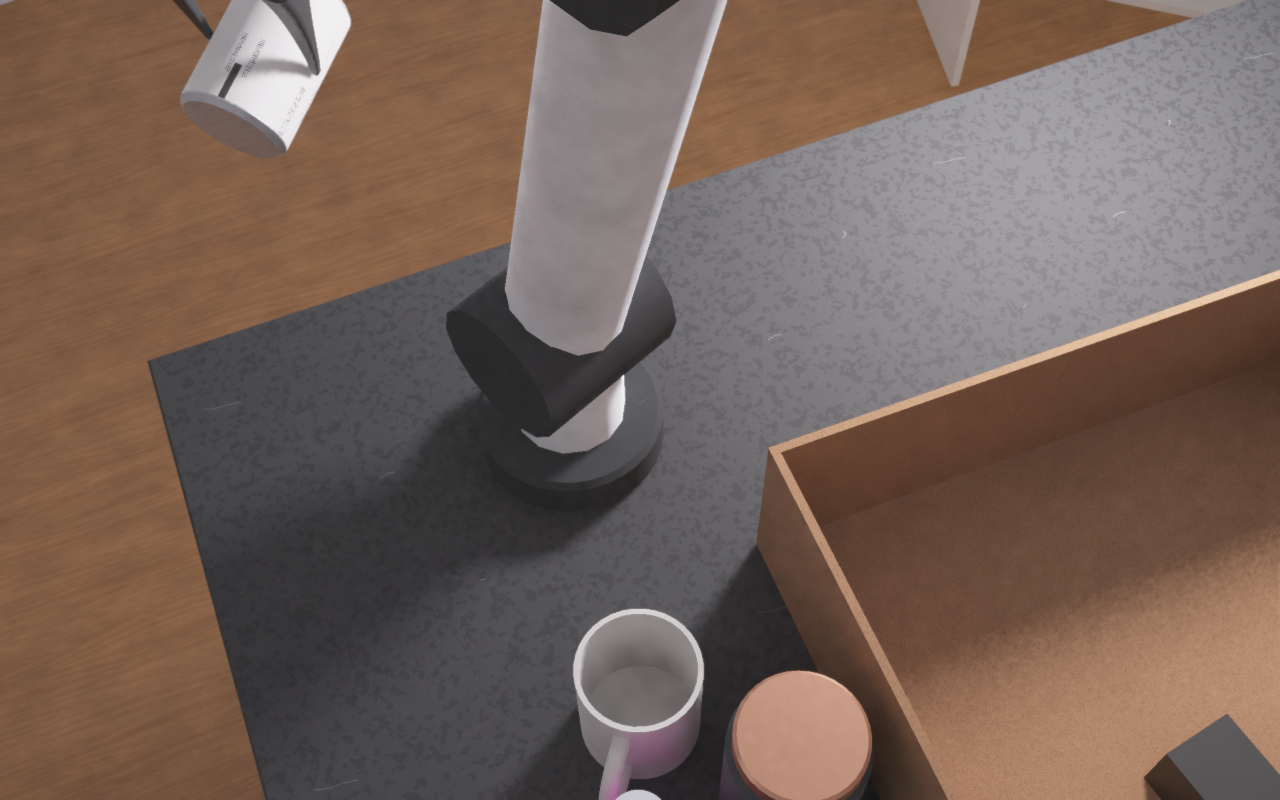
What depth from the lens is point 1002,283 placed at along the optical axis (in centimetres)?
98.6

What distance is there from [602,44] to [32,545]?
1.687 meters

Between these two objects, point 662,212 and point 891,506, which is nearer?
point 891,506

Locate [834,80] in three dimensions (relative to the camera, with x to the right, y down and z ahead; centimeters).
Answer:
(34.2, -56.2, 241.2)

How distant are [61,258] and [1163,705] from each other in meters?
1.924

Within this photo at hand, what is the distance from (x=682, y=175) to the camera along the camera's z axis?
7.539 feet

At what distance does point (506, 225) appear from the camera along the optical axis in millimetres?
2245

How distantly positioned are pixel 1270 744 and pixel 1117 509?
0.166m

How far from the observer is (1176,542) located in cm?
87.0

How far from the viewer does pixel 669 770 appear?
31.36 inches

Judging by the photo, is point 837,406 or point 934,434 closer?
point 934,434

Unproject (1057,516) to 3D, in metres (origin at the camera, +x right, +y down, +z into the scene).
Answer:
(0.268, 0.075, 0.881)

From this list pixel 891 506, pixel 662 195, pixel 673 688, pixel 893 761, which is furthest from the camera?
pixel 891 506

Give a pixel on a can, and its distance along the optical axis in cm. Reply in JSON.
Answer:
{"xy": [260, 76], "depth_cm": 87.5}

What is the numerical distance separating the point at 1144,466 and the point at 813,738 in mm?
345

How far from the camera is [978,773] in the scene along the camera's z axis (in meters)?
0.792

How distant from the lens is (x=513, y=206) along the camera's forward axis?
226.6 cm

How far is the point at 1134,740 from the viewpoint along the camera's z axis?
80.2cm
